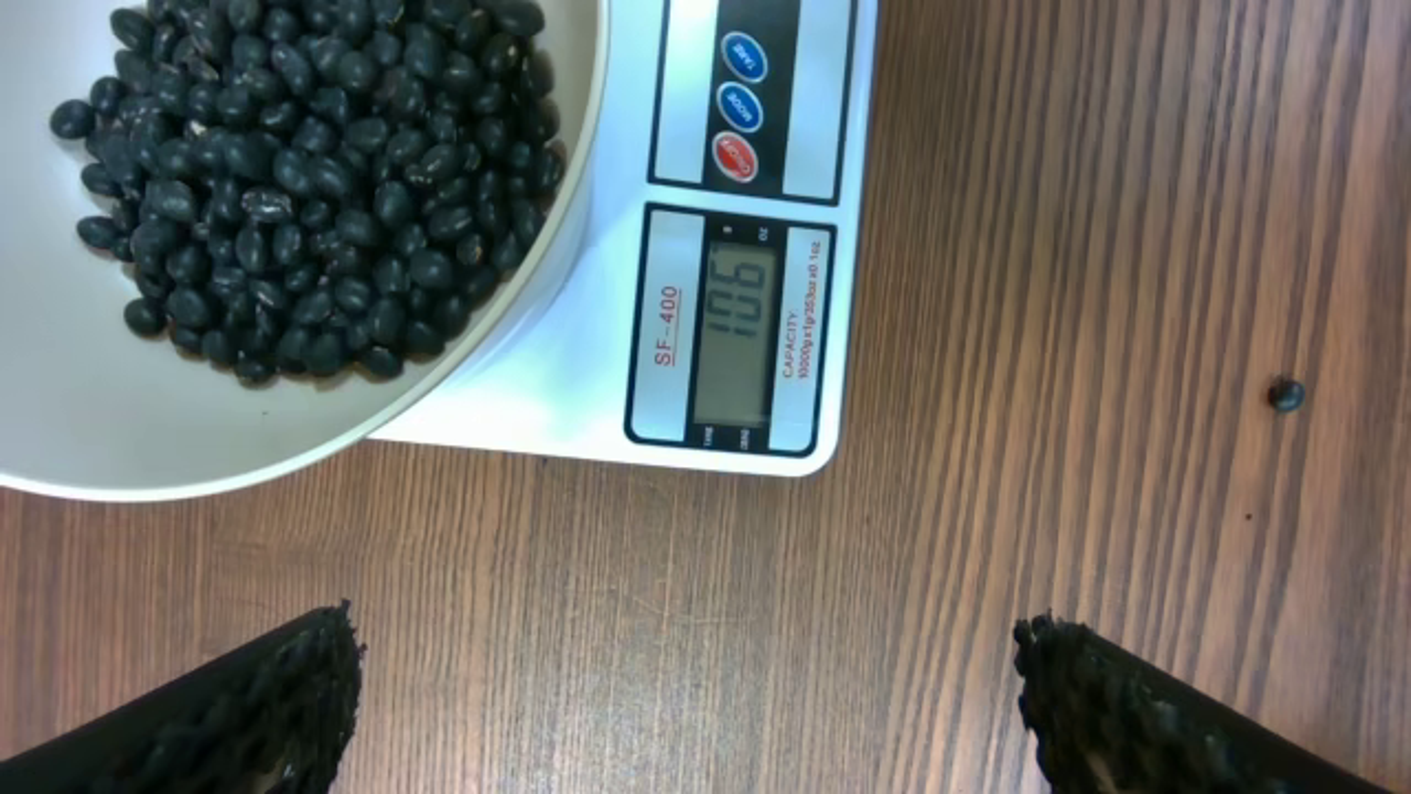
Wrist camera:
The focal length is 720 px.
Operator: Let me know the length of the display. In m, please. Answer in a sentence.
Robot: My estimate is 0.051 meters.
Operator: Please work out how wide the display is. In m, please. Tell me briefly.
Robot: Around 0.020 meters, I'd say.
